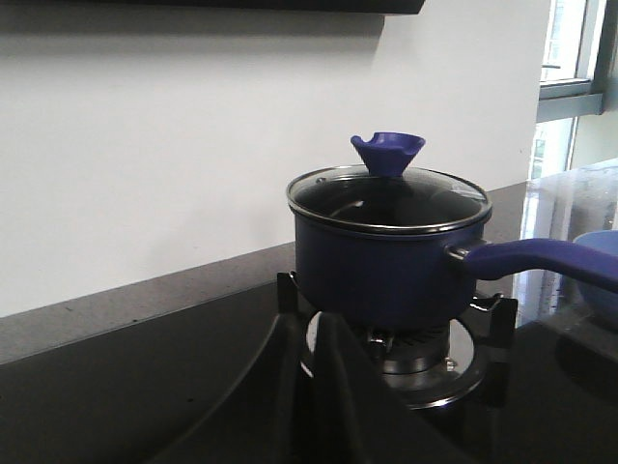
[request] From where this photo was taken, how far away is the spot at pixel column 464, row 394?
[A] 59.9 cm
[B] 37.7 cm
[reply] B
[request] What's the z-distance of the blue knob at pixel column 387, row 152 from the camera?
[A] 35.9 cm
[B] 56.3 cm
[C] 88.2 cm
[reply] A
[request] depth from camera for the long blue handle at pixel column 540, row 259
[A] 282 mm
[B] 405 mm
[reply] A
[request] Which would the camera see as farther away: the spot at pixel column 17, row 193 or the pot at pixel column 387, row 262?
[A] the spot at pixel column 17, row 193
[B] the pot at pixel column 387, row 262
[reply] A
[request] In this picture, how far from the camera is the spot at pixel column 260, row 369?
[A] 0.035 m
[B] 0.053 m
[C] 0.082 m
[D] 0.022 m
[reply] C
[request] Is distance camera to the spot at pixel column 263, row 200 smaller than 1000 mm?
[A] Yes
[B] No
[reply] A
